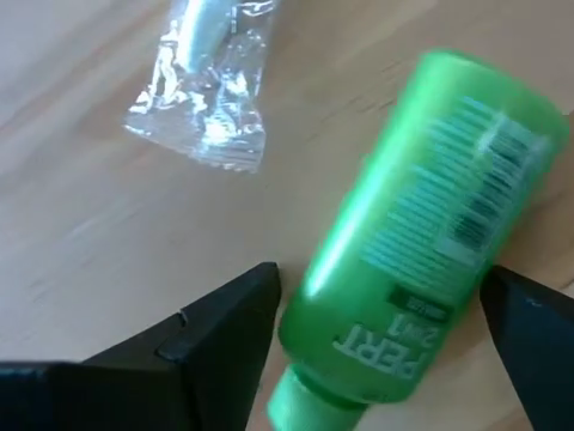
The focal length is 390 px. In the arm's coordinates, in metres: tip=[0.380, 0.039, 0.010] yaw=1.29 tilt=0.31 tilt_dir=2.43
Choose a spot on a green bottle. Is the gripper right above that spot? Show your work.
Green bottle: pixel (474, 137)
Spot straight below the gripper: (377, 286)
Gap right in the picture: about 0.014 m
Gap up in the picture: about 0.038 m
Picture right, in the arm's axes = (cos(yaw), sin(yaw)) = (cos(1.29), sin(1.29)) = (0.277, 0.961)
Picture up, in the arm's axes = (-sin(yaw), cos(yaw)) = (-0.961, 0.277)
Move = gap right * picture right + gap up * picture up = 0.014 * (0.277, 0.961) + 0.038 * (-0.961, 0.277) = (-0.033, 0.024) m
Goal = tip + move = (0.380, 0.039) + (-0.033, 0.024) = (0.347, 0.063) m
Length of the move = sqrt((-0.033)^2 + 0.024^2) = 0.041 m
Lined up (within 0.02 m)? 0.041 >= 0.02, so no
